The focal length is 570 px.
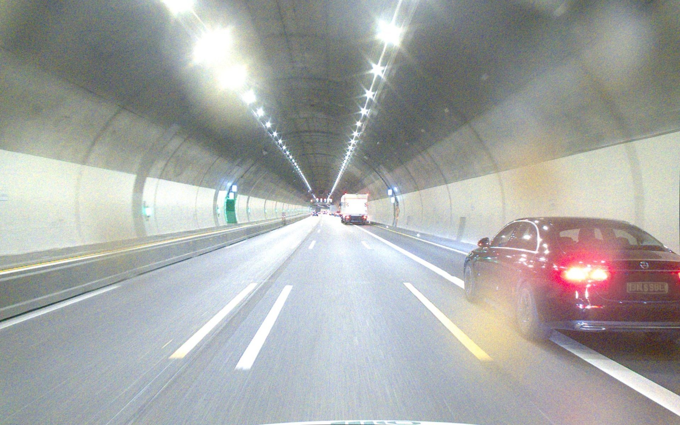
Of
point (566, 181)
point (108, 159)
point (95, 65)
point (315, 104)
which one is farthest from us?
point (315, 104)

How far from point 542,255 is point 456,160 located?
71.9 ft

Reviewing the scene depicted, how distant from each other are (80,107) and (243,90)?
11579 mm

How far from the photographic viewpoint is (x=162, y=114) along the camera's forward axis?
26.5 metres

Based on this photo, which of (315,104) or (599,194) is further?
(315,104)

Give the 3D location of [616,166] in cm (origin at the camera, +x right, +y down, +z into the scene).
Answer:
(647, -96, 1365)

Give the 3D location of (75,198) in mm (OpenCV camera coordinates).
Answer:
(-10456, -386, 22150)

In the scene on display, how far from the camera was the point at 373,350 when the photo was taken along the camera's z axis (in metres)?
6.27

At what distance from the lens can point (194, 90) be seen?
87.2ft

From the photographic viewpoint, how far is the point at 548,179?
17925 mm

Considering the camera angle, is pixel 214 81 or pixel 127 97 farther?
pixel 214 81

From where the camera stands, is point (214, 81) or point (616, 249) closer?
point (616, 249)

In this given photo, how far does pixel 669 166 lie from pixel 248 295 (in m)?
8.71

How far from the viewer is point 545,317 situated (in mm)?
6618

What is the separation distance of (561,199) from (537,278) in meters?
11.3

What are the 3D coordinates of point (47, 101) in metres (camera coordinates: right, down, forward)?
(-9.28, -3.18, 17.79)

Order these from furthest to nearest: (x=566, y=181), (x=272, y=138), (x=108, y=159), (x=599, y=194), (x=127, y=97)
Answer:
(x=272, y=138)
(x=108, y=159)
(x=127, y=97)
(x=566, y=181)
(x=599, y=194)

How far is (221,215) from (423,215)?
63.9 feet

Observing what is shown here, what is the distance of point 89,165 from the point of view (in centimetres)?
2290

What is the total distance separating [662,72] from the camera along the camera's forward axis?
10594 mm

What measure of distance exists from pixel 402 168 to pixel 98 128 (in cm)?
2631

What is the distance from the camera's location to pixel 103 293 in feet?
33.2

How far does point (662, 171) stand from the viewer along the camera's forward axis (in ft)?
38.9
